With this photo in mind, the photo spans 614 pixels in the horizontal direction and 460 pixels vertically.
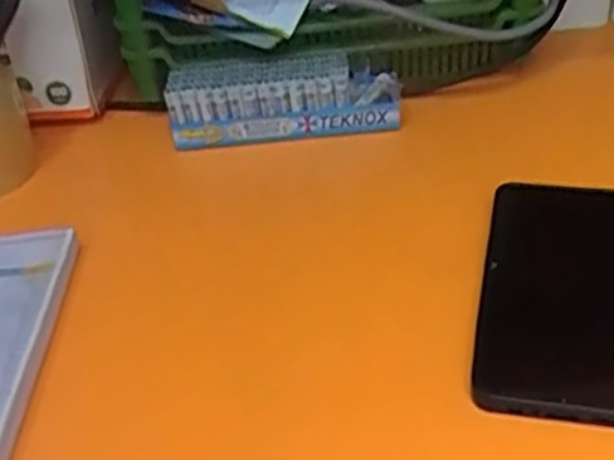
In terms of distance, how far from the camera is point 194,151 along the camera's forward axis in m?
0.562

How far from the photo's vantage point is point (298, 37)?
0.555 metres

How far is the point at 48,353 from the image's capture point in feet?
1.323

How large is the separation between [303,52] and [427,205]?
132 millimetres

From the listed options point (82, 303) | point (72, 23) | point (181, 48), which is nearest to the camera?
point (82, 303)

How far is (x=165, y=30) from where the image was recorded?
1.770 feet

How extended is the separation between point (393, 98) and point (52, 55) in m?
0.231

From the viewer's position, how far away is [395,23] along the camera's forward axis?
572mm

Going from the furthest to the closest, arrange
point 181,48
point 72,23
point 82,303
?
point 181,48 → point 72,23 → point 82,303

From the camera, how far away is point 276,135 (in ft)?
1.818

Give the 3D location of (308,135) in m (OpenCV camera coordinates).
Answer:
(0.001, -0.063, 0.554)

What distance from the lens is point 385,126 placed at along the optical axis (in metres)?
0.554

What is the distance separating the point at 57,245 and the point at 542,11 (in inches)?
14.12

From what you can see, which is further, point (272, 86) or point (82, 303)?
point (272, 86)

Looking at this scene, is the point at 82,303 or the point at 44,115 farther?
the point at 44,115

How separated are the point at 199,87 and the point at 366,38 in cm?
12.4

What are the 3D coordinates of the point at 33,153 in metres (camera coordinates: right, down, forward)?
(-0.185, -0.051, 0.568)

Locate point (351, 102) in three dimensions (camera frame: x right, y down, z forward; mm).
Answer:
(29, -84, 550)

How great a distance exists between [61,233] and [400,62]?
26.4 cm

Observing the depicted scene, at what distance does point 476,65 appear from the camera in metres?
0.588

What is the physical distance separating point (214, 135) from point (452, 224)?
16.8 cm

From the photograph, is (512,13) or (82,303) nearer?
(82,303)

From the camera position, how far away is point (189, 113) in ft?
1.799
